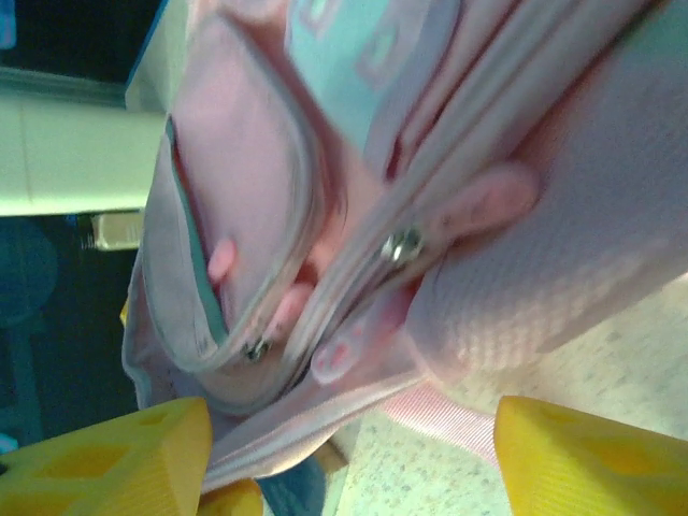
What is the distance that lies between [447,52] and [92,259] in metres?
0.745

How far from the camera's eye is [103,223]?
50.4 centimetres

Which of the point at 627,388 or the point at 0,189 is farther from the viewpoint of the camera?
the point at 0,189

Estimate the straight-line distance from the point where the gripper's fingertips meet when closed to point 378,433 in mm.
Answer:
189

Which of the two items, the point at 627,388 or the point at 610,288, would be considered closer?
the point at 610,288

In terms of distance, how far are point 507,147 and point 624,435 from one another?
0.070 m

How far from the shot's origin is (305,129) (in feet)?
0.566

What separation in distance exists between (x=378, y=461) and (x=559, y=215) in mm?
224

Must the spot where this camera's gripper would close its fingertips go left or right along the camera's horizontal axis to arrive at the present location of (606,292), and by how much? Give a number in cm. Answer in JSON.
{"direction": "right", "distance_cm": 5.2}

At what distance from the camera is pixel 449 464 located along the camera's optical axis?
222mm

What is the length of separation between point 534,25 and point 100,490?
0.125 m

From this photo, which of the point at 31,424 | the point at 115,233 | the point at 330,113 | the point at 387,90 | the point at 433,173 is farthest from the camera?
the point at 31,424

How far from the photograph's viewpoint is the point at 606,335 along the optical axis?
0.156 meters

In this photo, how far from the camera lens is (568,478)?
64 mm

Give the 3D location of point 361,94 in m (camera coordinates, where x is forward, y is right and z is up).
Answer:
(0.150, 0.006, 0.060)

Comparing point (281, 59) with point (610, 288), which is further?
point (281, 59)

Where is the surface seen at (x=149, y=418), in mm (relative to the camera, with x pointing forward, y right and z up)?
(80, -37, -30)

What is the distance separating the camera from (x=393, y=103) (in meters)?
0.137

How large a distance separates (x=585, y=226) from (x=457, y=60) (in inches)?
2.32

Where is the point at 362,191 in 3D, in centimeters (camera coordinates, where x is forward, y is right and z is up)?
(15.3, 0.6, 2.6)

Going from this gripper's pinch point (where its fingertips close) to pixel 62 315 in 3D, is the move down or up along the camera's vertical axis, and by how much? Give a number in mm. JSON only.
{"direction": "down", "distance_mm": 51}

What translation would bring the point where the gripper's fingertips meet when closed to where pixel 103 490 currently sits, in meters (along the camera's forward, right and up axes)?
(-0.035, -0.035, 0.003)

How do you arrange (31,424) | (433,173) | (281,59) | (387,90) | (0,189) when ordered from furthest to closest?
(31,424), (0,189), (281,59), (387,90), (433,173)

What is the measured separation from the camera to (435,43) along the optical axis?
12.2cm

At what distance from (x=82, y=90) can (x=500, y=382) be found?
31.17 inches

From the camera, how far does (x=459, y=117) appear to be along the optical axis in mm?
112

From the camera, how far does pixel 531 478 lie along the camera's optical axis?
3.01 inches
